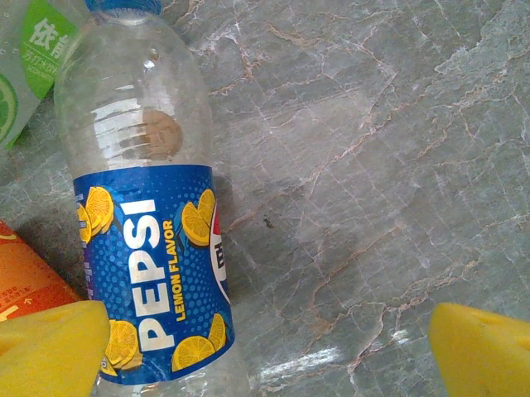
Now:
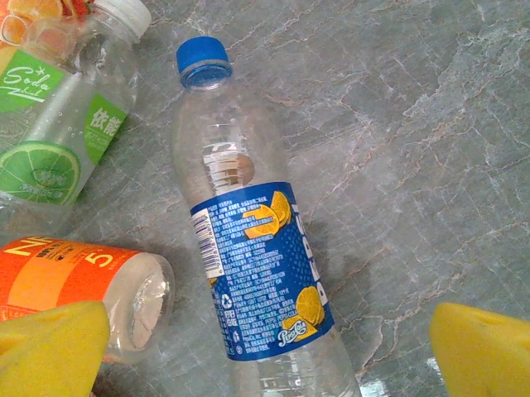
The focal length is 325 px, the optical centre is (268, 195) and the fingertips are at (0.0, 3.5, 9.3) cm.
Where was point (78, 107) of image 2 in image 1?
[10, 10]
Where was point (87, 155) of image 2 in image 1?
[27, 85]
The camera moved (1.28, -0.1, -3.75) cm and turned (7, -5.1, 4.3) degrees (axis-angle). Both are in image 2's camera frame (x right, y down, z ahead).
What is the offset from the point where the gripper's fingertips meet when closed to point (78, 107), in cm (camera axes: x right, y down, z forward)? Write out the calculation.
Same point in image 1: (10, 10)
Lens distortion: small
With the camera's turn undone = (10, 10) rotated by (-7, 5.1, -4.3) degrees = (56, 85)
Shift in x = 56 − 78 = -22 px
Pixels from centre = 56 − 268 = -212 px
Depth = (focal length × move right − pixels from centre × move ahead) ÷ shift = (325 × 1.28 − (-212) × (-3.75)) ÷ (-22) = (416 − 795) ÷ (-22) = -379 ÷ (-22) = 17.2 cm
Right of the camera ≈ -10.2 cm
Down from the camera ≈ -4.8 cm
From the fingertips = (right, down, depth) − fingertips = (-10.2, -4.8, 17.2) − (0.0, 3.5, 9.3) = (-10.2, -8.3, 7.9) cm
Would closing now pinch that exact spot? no
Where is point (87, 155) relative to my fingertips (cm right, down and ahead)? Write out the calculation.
Same point in image 1: (27, 85)
Lens distortion: small
With the camera's turn undone = (27, 85) rotated by (-7, 5.1, -4.3) degrees = (70, 148)
Shift in x = 70 − 87 = -17 px
Pixels from centre = 70 − 268 = -198 px
Depth = (focal length × move right − pixels from centre × move ahead) ÷ shift = (325 × 1.28 − (-198) × (-3.75)) ÷ (-17) = (416 − 742.5) ÷ (-17) = -326.5 ÷ (-17) = 19.2 cm
Right of the camera = (x − centre x) × depth ÷ focal length = (87 − 268) × 19.2 ÷ 325 = -10.7 cm
Down from the camera = (y − centre y) × depth ÷ focal length = (155 − 195) × 19.2 ÷ 325 = -2.4 cm
From the fingertips = (right, down, depth) − fingertips = (-10.7, -2.4, 19.2) − (0.0, 3.5, 9.3) = (-10.7, -5.9, 9.9) cm
Would closing now pinch that exact spot? no
